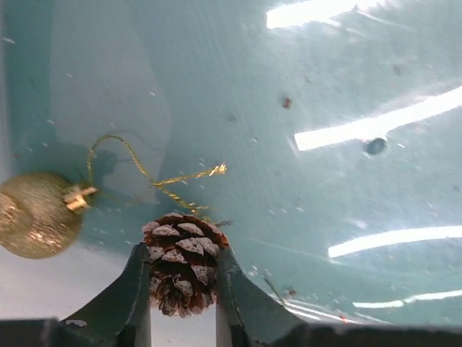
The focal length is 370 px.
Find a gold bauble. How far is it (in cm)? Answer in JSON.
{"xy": [34, 215], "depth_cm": 14.4}
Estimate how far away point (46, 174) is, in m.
0.155
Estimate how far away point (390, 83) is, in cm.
13.0
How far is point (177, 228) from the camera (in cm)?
14.4
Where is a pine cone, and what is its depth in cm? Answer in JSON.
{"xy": [183, 263], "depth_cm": 13.5}
